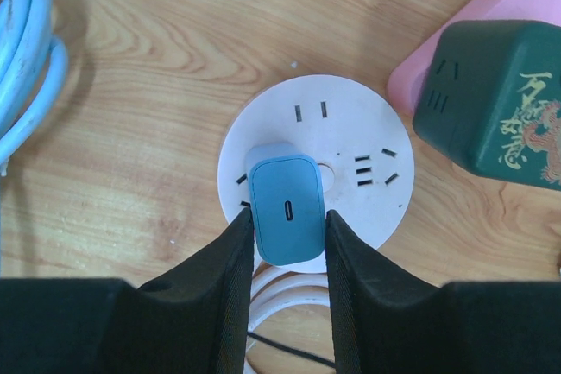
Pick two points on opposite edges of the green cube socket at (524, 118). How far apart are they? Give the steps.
Physical size ~ 5.5 cm
Endpoints: (508, 180), (550, 24)
Size in pixels = sqrt((550 - 508)**2 + (180 - 24)**2) = 162 px
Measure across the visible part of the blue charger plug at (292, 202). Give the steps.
Physical size ~ 2.6 cm
Endpoints: (251, 207), (323, 199)
Size in pixels = sqrt((323 - 251)**2 + (207 - 199)**2) = 72 px
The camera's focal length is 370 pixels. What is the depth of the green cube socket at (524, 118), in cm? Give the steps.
Distance = focal length * physical size / size in pixels = 370 * 5.5 / 162 = 12.6 cm
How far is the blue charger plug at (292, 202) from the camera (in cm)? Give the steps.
Distance = focal length * physical size / size in pixels = 370 * 2.6 / 72 = 13.4 cm
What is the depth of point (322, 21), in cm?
20.3
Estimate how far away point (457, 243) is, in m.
0.235
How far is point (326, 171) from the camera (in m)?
0.186
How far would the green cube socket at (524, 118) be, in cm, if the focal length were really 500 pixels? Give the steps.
Distance = focal length * physical size / size in pixels = 500 * 5.5 / 162 = 17.0 cm
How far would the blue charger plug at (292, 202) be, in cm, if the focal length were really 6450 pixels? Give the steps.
Distance = focal length * physical size / size in pixels = 6450 * 2.6 / 72 = 232.9 cm
